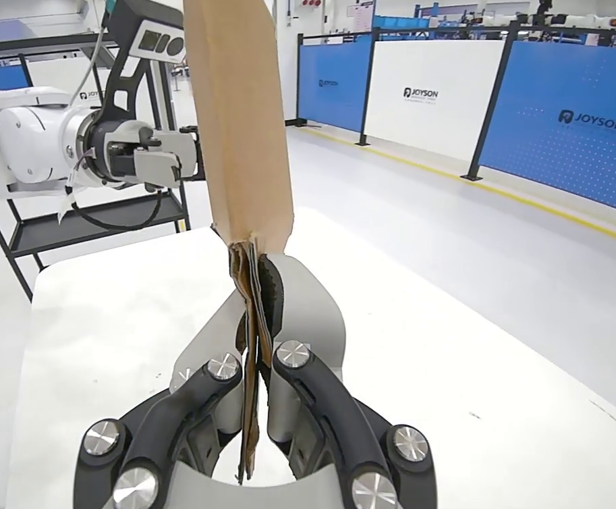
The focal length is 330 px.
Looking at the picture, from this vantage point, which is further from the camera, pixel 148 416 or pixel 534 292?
pixel 534 292

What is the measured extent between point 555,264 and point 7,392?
255.4cm

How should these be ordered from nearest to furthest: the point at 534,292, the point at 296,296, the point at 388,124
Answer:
1. the point at 296,296
2. the point at 534,292
3. the point at 388,124

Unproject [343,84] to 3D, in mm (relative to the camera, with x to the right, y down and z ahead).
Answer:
(366, -1955, 3974)

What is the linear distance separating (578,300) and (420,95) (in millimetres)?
2322

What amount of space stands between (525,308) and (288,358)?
1.746 metres

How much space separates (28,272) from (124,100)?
177.2 cm

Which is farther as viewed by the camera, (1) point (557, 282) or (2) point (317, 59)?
(2) point (317, 59)

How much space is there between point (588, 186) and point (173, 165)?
2.845 metres

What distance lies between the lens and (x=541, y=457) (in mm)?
310

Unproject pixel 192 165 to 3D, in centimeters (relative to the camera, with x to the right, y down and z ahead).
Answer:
(-10.9, -7.8, 29.0)

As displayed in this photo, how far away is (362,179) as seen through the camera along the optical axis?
2857 millimetres

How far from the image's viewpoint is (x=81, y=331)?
410mm

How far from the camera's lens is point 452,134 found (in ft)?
9.905

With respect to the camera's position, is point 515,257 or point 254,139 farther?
point 515,257

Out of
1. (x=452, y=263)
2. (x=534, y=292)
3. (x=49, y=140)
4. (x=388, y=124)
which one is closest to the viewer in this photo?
(x=49, y=140)

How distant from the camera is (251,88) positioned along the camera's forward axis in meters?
0.112

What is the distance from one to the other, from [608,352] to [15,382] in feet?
7.443

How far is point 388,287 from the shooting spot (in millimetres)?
530

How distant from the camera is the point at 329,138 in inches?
159.83

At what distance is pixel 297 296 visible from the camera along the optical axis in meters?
0.103

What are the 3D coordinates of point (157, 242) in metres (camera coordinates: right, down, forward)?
(-0.307, -0.016, 0.618)

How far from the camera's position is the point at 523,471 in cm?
29.8
